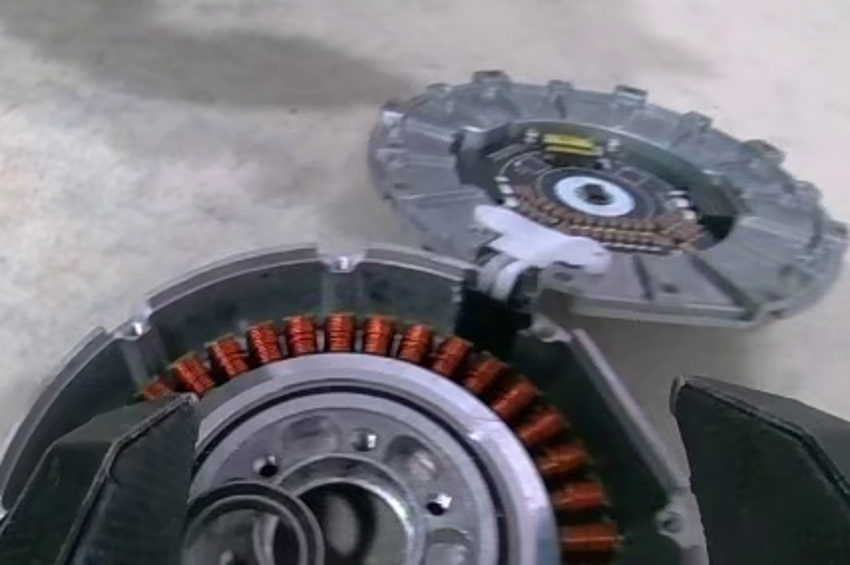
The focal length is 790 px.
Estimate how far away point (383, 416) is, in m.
0.116
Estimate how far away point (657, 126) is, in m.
0.171
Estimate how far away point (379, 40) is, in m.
0.200
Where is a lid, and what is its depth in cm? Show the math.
Position in the image: (645, 213)
Edge pixels: (373, 172), (847, 230)
Apparent size = √((847 − 373)² + (230 − 172)²) = 478 px
Physical size ≈ 8.9 cm
Depth = focal length × physical size / apparent size = 790 × 8.9 / 478 = 14.7 cm
